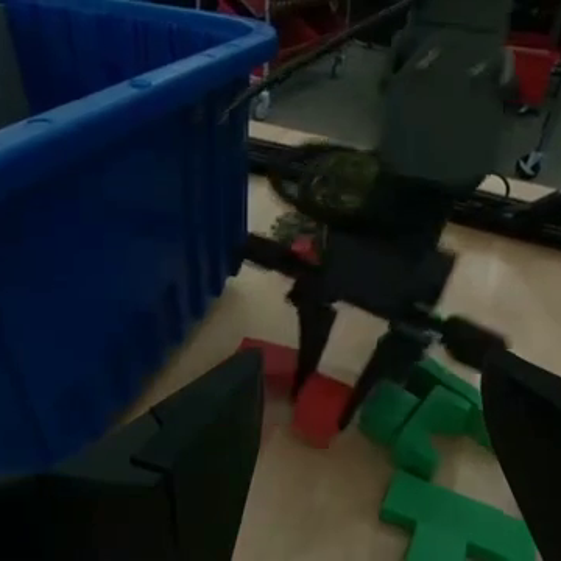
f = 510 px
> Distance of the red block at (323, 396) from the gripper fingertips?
23.4 centimeters.
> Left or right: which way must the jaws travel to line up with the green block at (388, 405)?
Right.
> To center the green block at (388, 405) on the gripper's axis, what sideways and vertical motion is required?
Right 2.8 centimeters, down 14.1 centimeters.
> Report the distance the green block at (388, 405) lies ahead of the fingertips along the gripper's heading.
20.2 centimeters.
